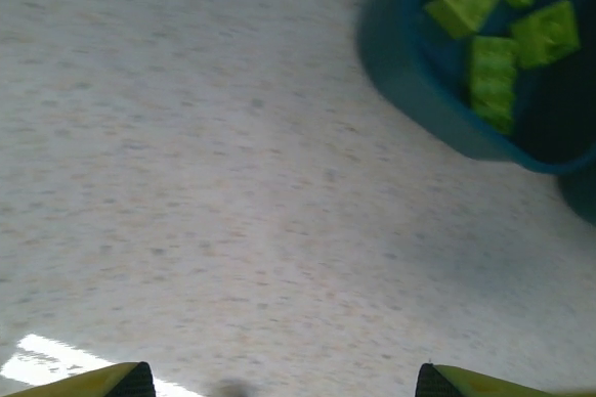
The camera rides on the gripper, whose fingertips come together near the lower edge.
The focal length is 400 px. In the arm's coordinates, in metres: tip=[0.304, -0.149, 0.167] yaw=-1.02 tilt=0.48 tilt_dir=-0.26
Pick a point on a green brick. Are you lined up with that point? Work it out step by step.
Green brick: pixel (547, 37)
Spot straight below the gripper: (194, 260)
Error right in the picture ≈ 0.234 m
Error up in the picture ≈ 0.142 m
Picture right, in the arm's axes = (cos(yaw), sin(yaw)) = (cos(-1.02), sin(-1.02)) = (0.523, -0.852)
Picture up, in the arm's axes = (-sin(yaw), cos(yaw)) = (0.852, 0.523)
Move = error right × picture right + error up × picture up = 0.234 × (0.523, -0.852) + 0.142 × (0.852, 0.523) = (0.243, -0.125) m
Target = tip + move = (0.304, -0.149) + (0.243, -0.125) = (0.547, -0.274) m
Length of the move = √(0.243² + (-0.125)²) = 0.273 m
Lined up (within 0.02 m)? 0.273 ≥ 0.02, so no
